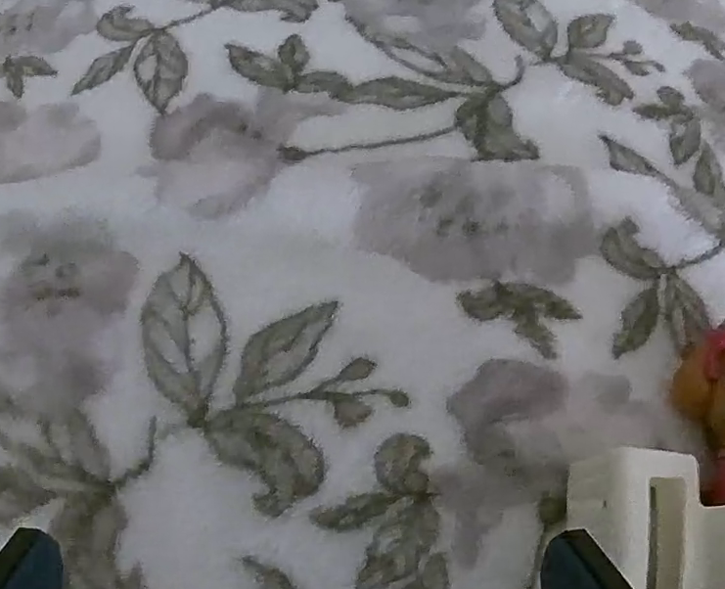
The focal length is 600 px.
Next, the distance between the spot at pixel 297,118 and the spot at pixel 240,232. (in mm)
Answer: The vector from the spot at pixel 297,118 to the spot at pixel 240,232 has a length of 50 mm.
What's the range from the camera to the spot at pixel 15,210 (mm)?
Answer: From the lens, the spot at pixel 15,210 is about 171 mm away.
Tell me how far into the scene the spot at pixel 531,161 sits, measured from the camera. (in mm)
Answer: The spot at pixel 531,161 appears at a camera distance of 196 mm.
In this image, is the spot at pixel 542,137 over 300 mm away from the camera? Answer yes or no.
Answer: no
